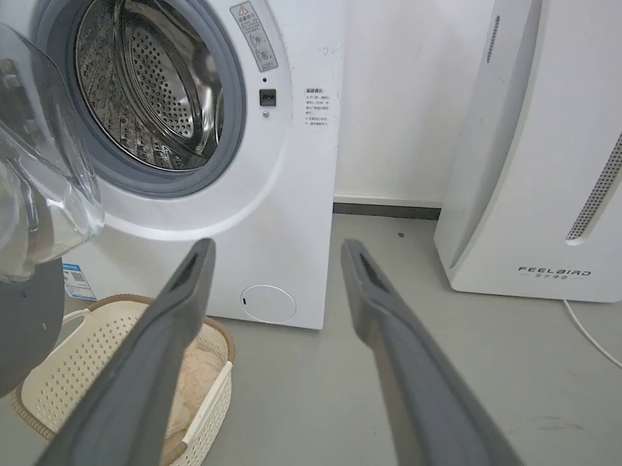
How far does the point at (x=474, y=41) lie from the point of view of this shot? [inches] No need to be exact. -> 31
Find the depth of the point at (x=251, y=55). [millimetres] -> 401
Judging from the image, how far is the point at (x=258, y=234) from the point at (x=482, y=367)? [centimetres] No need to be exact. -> 51
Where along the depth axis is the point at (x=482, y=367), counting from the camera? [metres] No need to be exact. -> 0.65
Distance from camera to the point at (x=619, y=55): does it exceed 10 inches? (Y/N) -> Y
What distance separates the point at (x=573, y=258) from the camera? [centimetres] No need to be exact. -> 71
